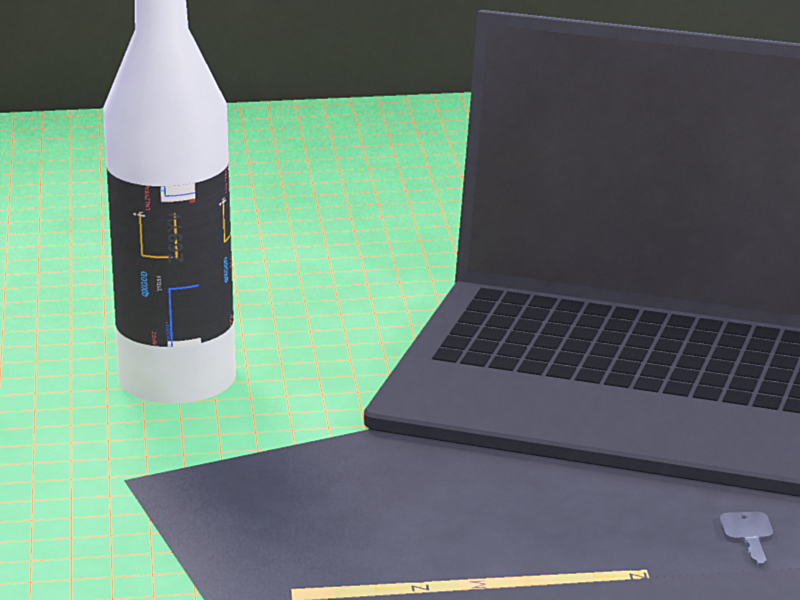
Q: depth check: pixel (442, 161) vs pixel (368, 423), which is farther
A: Pixel (442, 161) is more distant.
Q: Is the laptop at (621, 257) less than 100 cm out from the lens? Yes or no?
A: No
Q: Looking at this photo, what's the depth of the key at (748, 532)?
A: I'd say 148 cm.
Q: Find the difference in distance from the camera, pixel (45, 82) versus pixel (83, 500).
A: The gap is 55 cm.
